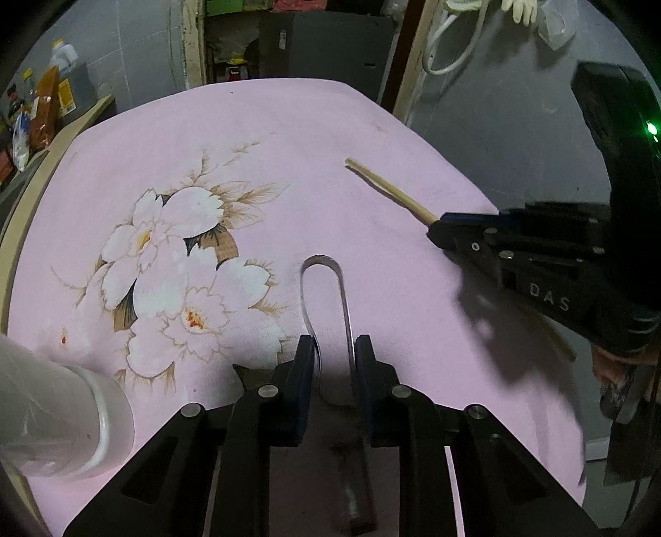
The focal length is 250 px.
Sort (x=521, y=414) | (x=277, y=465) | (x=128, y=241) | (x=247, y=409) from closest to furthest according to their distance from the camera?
(x=247, y=409) < (x=277, y=465) < (x=521, y=414) < (x=128, y=241)

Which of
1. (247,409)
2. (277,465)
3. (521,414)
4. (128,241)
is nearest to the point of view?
(247,409)

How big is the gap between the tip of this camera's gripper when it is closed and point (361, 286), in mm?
36

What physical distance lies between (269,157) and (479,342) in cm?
20.4

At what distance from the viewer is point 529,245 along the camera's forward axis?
9.8 centimetres

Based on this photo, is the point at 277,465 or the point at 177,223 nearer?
the point at 277,465

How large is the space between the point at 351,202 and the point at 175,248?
120 millimetres

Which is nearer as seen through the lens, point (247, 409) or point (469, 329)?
point (247, 409)

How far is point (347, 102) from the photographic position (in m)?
0.265

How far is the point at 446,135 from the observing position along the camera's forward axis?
0.771 metres

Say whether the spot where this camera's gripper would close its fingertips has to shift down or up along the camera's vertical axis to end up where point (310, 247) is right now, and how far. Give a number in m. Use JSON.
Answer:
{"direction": "up", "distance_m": 0.053}

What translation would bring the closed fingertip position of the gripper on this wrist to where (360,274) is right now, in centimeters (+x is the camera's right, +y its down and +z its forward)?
(1.7, -3.7, 1.3)

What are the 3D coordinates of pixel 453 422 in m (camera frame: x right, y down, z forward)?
(0.040, 0.047, 0.067)

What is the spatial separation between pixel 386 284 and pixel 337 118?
0.657 feet

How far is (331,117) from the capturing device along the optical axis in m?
0.234

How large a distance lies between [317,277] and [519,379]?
14.7 centimetres

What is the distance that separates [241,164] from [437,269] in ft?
0.541

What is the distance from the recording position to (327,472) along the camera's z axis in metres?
0.090

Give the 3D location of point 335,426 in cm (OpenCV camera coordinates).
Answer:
(0.2, 6.8, 10.3)

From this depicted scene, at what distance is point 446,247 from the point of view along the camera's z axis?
15.5cm

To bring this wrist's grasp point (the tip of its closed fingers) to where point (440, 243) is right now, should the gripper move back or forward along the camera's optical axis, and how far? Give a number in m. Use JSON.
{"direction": "forward", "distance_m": 0.026}

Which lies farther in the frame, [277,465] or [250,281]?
[250,281]

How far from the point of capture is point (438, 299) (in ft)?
0.462

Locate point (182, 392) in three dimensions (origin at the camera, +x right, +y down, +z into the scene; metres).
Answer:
(-0.070, 0.054, 0.096)

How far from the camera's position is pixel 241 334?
11.8 cm

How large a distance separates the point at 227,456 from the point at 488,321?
15.6cm

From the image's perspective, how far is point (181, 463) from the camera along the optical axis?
0.044m
